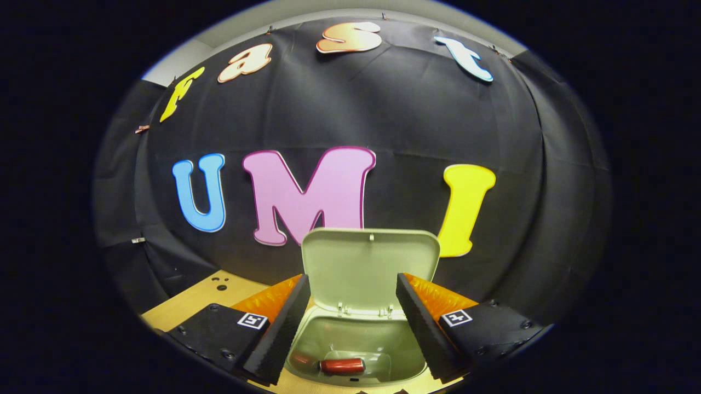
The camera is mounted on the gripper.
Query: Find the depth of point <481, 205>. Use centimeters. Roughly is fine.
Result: 38
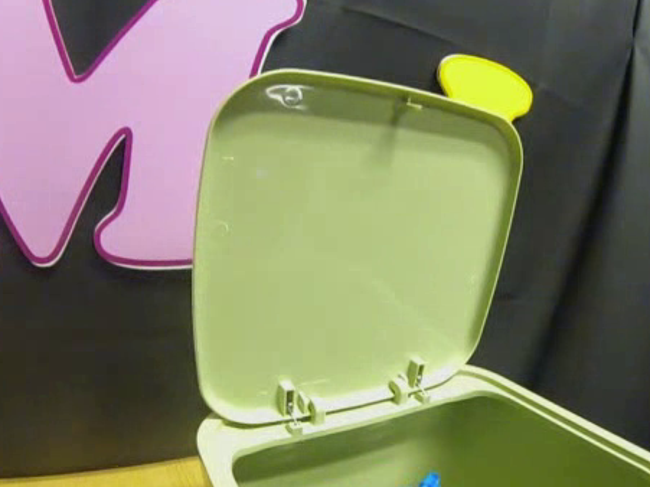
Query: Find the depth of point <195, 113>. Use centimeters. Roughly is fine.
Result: 36
